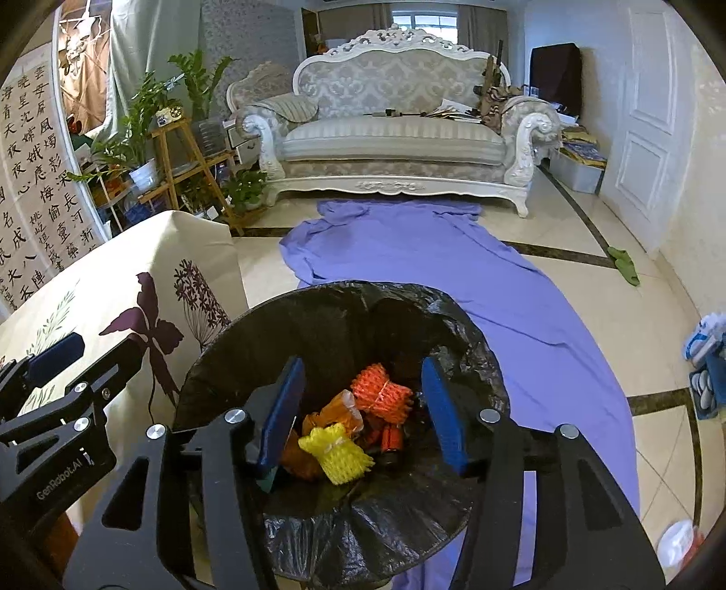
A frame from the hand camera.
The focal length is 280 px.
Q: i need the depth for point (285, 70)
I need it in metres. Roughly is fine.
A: Close to 3.01 metres.
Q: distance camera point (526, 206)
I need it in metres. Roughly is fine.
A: It's roughly 1.54 metres from the lens.
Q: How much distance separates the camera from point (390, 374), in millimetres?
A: Roughly 316 millimetres.
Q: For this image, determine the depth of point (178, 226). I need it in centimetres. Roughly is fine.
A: 33 centimetres.
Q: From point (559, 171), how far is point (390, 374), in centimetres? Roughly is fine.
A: 265 centimetres
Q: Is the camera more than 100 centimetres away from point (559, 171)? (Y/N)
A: Y
